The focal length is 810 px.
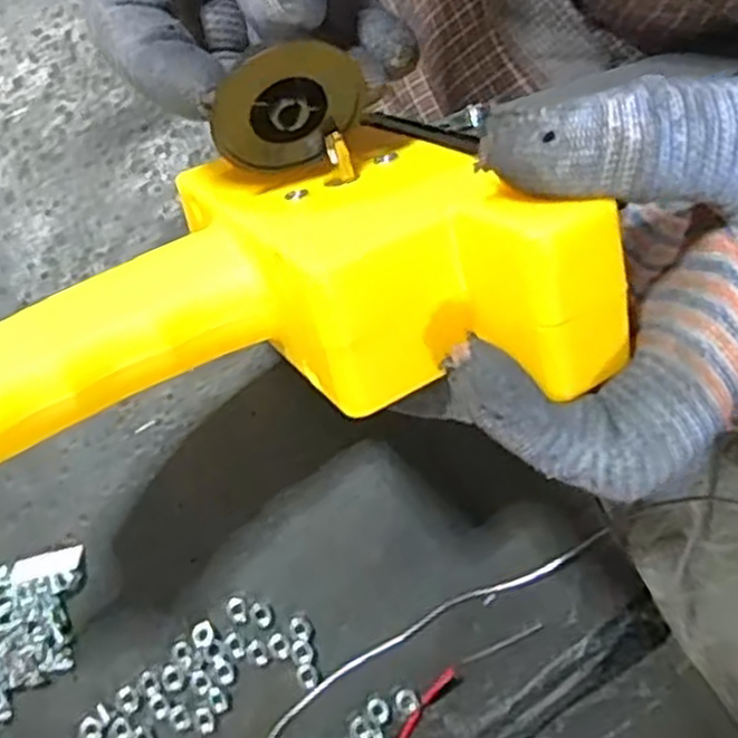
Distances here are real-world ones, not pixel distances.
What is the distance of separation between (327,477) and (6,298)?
4.95 inches

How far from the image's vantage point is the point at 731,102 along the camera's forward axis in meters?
0.156

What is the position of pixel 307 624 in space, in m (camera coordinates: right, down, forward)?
(-0.021, 0.080, 0.272)

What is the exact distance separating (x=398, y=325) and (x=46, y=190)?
0.525 ft

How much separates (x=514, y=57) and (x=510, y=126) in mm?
190

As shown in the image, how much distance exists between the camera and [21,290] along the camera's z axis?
27.1 cm

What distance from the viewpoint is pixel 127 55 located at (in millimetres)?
187

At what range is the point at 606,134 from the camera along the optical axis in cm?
15.5

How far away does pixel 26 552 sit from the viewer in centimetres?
26.7

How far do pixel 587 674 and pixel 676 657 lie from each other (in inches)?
1.20

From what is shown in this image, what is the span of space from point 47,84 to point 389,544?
199 mm

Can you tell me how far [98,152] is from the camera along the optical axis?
0.906 ft

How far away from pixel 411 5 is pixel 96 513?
26.8cm

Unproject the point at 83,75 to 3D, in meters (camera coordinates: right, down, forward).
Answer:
(-0.104, -0.106, 0.276)

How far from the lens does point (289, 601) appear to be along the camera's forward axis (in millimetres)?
273

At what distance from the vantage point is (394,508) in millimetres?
276

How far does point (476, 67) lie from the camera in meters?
0.352

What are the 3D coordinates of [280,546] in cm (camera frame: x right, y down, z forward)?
(-3.0, 5.6, 27.3)
